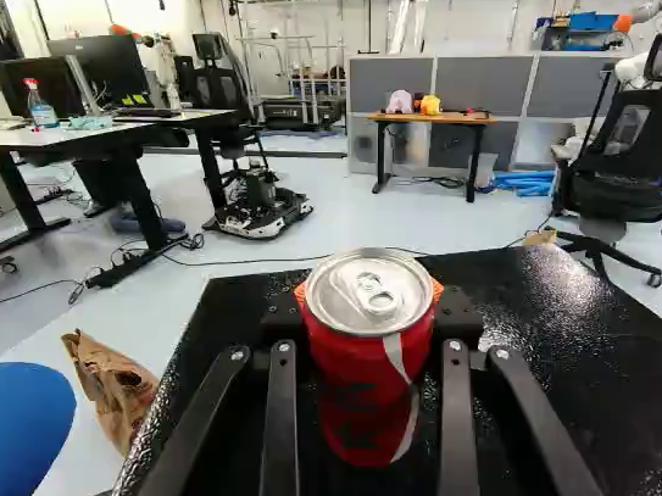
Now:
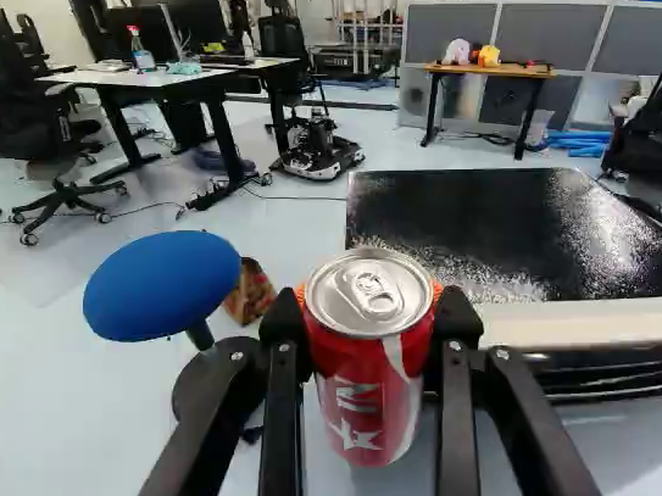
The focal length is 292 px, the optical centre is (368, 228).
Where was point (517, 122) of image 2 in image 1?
[465, 165]
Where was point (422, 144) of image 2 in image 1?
[374, 191]
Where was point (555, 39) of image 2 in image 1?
[490, 88]
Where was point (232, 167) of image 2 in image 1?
[150, 231]
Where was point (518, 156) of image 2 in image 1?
[470, 199]
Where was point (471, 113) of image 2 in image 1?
[420, 159]
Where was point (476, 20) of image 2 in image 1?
[414, 72]
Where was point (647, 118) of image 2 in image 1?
[591, 159]
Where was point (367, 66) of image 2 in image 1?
[316, 116]
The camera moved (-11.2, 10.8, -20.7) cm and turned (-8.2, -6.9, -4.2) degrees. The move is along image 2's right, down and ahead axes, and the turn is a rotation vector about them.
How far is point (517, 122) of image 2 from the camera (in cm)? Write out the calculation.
In image 1: (465, 165)
Lens distortion: small
Corrected for the turn = (465, 165) rotated by (8.2, 6.9, 4.2) degrees = (518, 124)
Parallax in y = 124 − 122 = 2 px, too small to triangulate
Depth by eye ≈ 289.1 cm
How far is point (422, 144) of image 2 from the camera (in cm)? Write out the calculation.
In image 1: (374, 191)
Lens distortion: small
Corrected for the turn = (374, 191) rotated by (8.2, 6.9, 4.2) degrees = (415, 149)
Parallax in x = 415 − 422 = -7 px, too small to triangulate
Depth by eye ≈ 286.4 cm
